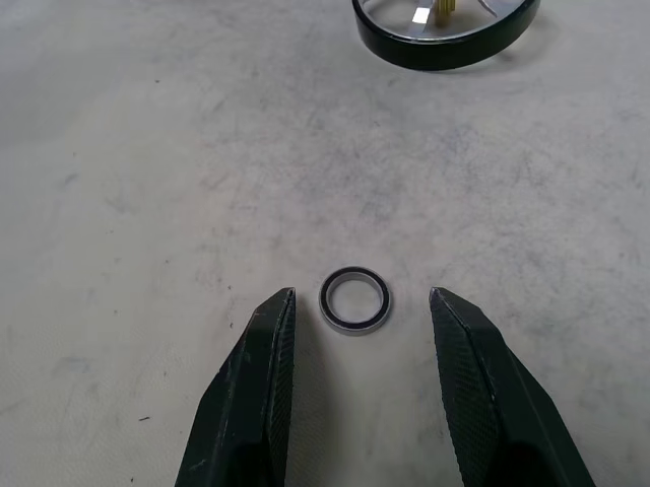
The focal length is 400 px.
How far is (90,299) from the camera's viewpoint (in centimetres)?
11.6

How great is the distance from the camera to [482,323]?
7.9 cm

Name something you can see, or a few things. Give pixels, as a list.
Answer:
- tiny black ring (325, 301)

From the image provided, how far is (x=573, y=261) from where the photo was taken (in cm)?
11.2

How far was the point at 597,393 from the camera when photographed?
0.093 meters

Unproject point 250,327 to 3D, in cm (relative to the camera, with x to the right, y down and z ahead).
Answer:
(-1.4, 1.7, 8.0)

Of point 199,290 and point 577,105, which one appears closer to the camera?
point 199,290

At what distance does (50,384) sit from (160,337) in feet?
0.100

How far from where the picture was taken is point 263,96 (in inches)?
6.40

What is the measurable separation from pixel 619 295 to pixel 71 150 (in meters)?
0.187

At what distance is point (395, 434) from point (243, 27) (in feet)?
0.623

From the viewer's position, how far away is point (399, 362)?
10.1cm

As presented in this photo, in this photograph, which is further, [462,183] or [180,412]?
[462,183]

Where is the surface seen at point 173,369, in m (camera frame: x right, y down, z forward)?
(-0.039, 0.033, 0.104)

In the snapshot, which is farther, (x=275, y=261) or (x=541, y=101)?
(x=541, y=101)

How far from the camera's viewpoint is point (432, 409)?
9.5cm

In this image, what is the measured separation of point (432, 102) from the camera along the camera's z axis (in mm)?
154
